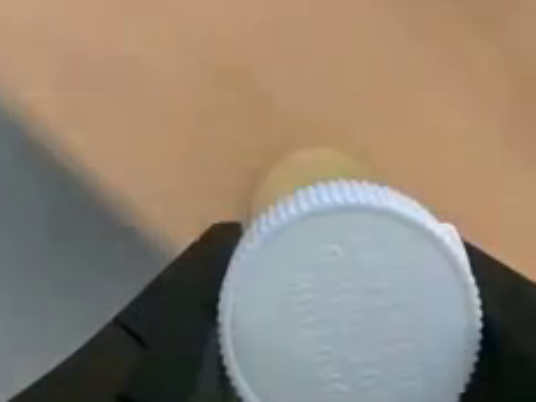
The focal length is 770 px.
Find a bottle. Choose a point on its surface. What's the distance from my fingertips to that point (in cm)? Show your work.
Where the fingertips would meet: at (345, 265), depth ≈ 10.9 cm
Bottle: at (349, 311), depth ≈ 7.2 cm
Forward = object depth − fingertip depth = 7.2 − 10.9 = -3.7 cm
Right of the fingertips ≈ -0.3 cm
Down from the fingertips ≈ -0.2 cm
Distance = √(forward² + right² + down²) = √((-3.7)² + (-0.3)² + (-0.2)²) = 3.7 cm
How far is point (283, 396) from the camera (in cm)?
7.2
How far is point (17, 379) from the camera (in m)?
0.188
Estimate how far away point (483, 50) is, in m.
0.134
